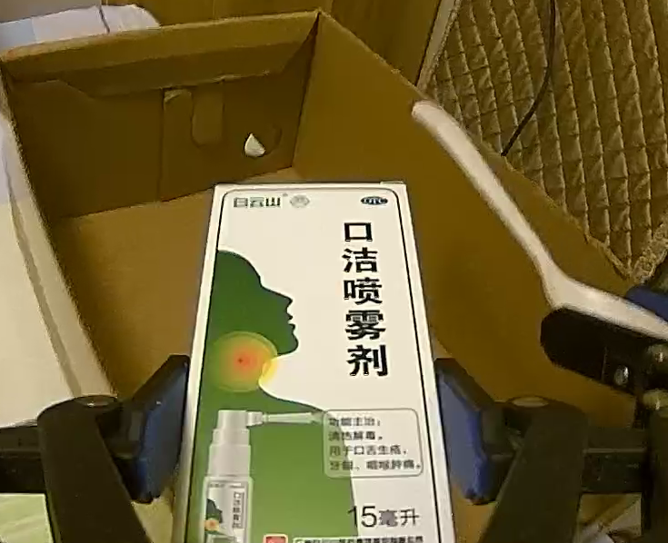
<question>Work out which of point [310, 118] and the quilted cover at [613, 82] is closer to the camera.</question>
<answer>point [310, 118]</answer>
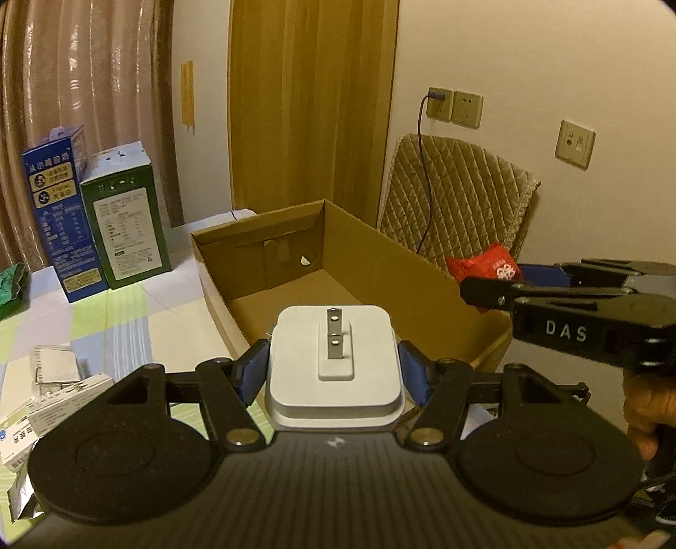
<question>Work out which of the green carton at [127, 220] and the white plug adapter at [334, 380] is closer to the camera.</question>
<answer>white plug adapter</answer>
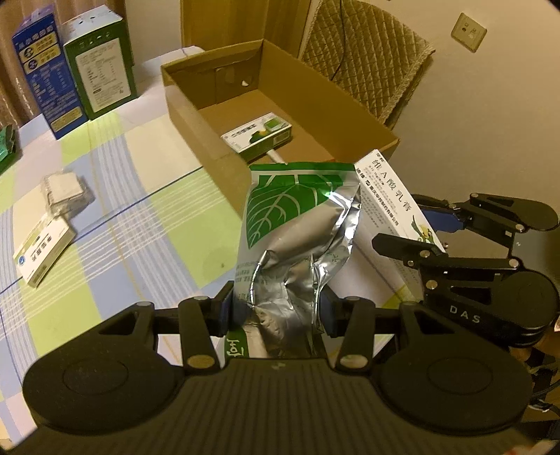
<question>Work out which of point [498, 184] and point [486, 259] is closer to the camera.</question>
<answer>point [486, 259]</answer>
